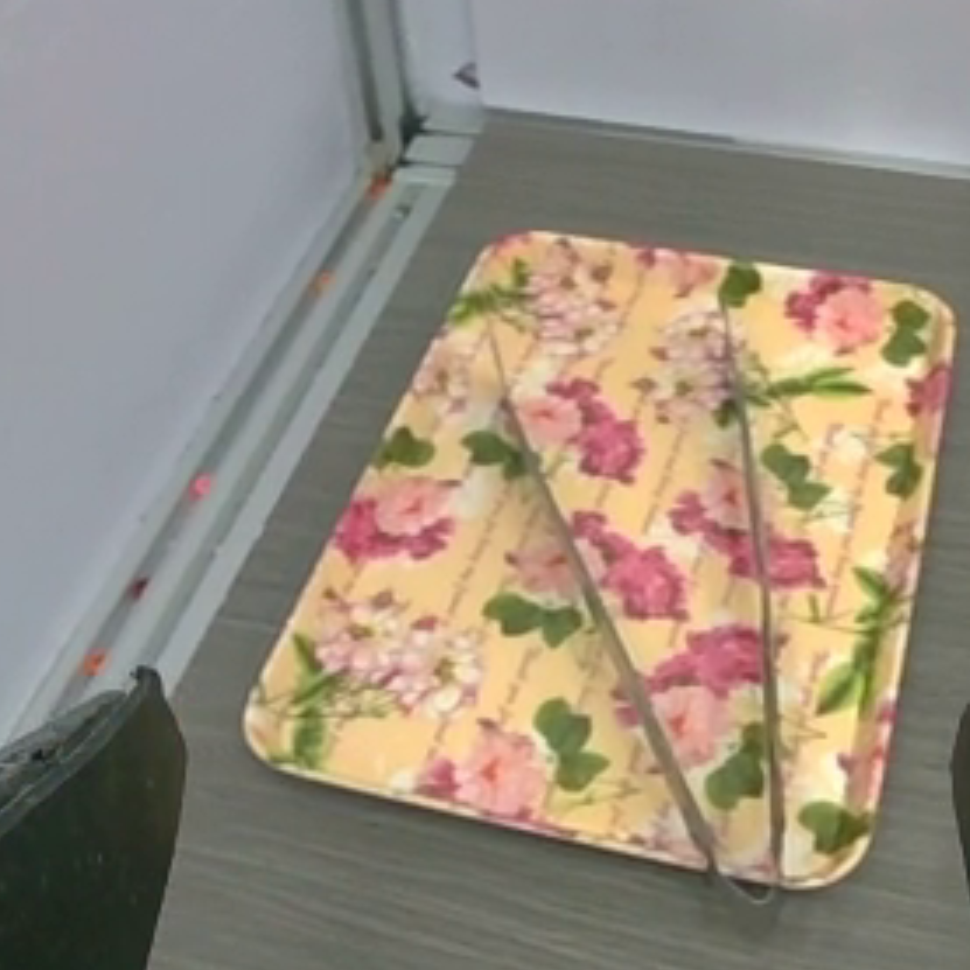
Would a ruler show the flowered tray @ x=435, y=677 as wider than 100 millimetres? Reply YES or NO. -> YES
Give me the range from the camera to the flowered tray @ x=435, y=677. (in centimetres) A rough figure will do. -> 48 centimetres
